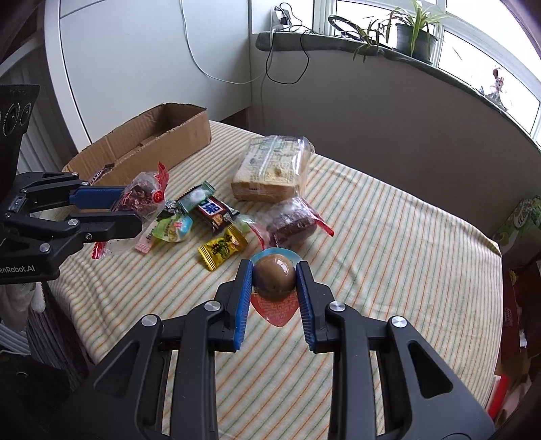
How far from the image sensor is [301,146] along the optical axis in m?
0.259

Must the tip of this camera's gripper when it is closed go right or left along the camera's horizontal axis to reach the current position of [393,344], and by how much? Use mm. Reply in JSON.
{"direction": "right", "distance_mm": 42}

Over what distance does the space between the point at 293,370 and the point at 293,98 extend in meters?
0.748

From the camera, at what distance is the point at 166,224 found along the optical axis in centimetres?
21.0

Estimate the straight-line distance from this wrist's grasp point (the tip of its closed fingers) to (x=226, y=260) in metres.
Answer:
0.088

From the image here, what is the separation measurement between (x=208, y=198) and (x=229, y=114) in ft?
2.013

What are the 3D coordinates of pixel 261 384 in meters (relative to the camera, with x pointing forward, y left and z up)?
(0.125, 0.008, -0.135)

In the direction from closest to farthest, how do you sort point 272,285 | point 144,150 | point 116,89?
point 272,285, point 144,150, point 116,89

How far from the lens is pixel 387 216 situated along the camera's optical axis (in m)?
0.237

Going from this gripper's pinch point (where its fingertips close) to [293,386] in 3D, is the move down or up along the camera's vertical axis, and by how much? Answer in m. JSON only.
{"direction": "down", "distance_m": 0.101}

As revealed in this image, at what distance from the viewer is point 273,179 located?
0.223 metres

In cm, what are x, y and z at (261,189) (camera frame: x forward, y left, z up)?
(23.2, 1.2, 2.8)

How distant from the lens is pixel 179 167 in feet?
0.992

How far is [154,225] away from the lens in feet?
0.732

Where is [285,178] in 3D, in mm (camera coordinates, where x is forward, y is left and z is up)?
(221, -15, 38)

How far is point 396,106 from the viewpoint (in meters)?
0.471

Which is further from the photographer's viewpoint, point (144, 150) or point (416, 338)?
point (144, 150)

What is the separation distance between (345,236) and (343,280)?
0.054 m

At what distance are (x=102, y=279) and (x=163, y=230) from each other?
102 mm

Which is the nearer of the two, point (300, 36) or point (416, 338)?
point (416, 338)

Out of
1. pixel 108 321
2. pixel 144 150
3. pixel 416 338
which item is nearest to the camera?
pixel 416 338

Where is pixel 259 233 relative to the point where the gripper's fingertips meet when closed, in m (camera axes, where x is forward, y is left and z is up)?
(0.064, 0.013, 0.018)

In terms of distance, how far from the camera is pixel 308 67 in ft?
1.801

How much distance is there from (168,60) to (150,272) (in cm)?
54.8

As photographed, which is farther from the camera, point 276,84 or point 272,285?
point 276,84

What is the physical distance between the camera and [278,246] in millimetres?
192

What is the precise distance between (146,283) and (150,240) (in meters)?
0.052
